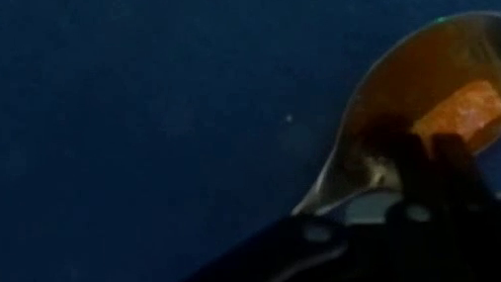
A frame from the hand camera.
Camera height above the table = 19.0 cm
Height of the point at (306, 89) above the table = 0.0 cm
